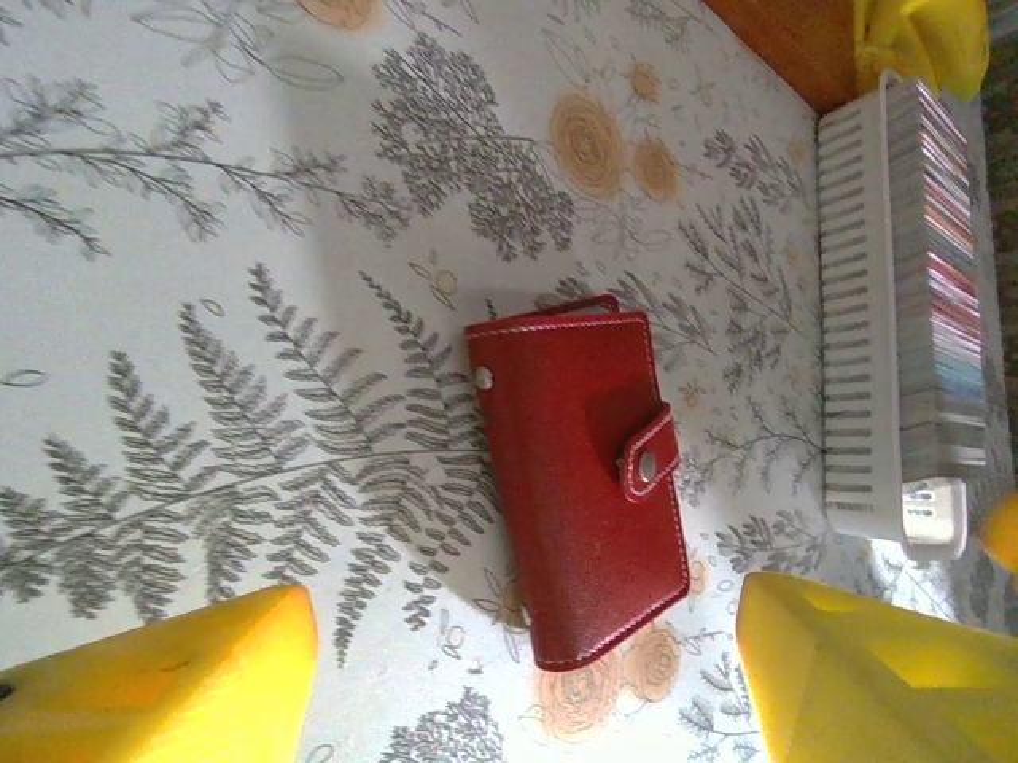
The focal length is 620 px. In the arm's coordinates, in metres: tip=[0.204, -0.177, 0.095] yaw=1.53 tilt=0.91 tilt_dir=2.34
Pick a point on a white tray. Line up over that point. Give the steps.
White tray: at (859, 318)
Spot straight below the gripper: (308, 560)
Error right in the image ≈ 0.288 m
Error up in the image ≈ 0.103 m
Image right, in the arm's axes = (cos(yaw), sin(yaw)) = (cos(1.53), sin(1.53)) = (0.041, 0.999)
Image up, in the arm's axes = (-sin(yaw), cos(yaw)) = (-0.999, 0.041)
Move = error right × image right + error up × image up = 0.288 × (0.041, 0.999) + 0.103 × (-0.999, 0.041) = (-0.091, 0.292) m
Goal = tip + move = (0.204, -0.177) + (-0.091, 0.292) = (0.113, 0.115) m
Distance to move = √((-0.091)² + 0.292²) = 0.306 m
Lined up already (within 0.02 m)? 0.306 ≥ 0.02, so no
